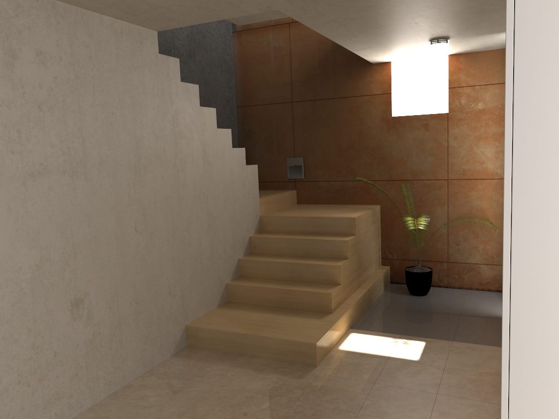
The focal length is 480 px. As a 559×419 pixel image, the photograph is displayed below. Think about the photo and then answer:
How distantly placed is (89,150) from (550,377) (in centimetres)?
272

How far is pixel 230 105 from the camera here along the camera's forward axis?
6.11m

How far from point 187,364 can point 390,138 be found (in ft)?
10.9

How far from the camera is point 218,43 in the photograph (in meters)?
5.85

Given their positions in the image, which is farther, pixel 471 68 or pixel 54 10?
pixel 471 68

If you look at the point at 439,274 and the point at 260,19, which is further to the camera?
the point at 439,274

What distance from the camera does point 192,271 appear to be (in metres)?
4.07

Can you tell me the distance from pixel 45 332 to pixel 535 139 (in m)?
2.66

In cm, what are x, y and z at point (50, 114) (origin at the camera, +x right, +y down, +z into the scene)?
(-132, -55, 279)

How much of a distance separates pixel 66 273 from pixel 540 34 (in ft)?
8.82

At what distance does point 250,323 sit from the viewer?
3.96m

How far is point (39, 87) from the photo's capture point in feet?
8.94

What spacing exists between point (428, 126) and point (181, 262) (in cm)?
307

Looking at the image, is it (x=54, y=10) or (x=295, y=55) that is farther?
(x=295, y=55)

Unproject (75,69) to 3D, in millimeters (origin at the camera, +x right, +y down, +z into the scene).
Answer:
(-1242, -856, 2949)

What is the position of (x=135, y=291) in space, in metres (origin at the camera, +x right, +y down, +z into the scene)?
(-1.03, 0.58, 3.45)

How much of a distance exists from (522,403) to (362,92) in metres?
4.52

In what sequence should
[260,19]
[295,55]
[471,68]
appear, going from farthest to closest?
[295,55], [471,68], [260,19]

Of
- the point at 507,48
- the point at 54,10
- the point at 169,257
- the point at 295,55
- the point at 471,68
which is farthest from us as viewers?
the point at 295,55

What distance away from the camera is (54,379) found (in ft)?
9.32

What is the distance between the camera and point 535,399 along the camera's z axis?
1.43 meters

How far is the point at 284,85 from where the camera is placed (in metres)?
5.93

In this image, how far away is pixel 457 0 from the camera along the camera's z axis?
10.4 ft
